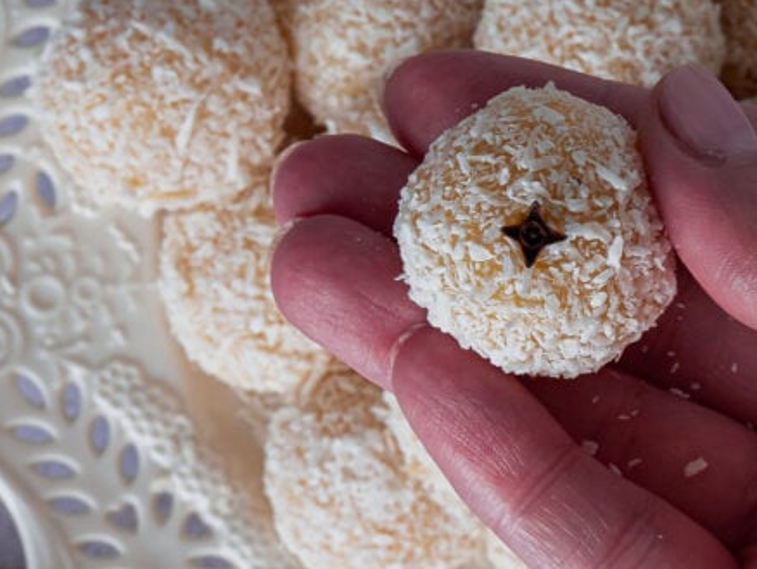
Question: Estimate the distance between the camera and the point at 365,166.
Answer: 31.1 centimeters

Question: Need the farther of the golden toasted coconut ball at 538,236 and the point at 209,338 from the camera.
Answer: The point at 209,338

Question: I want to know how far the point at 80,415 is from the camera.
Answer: 35.6 centimeters

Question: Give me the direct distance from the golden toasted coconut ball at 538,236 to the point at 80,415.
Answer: 11.5 centimeters

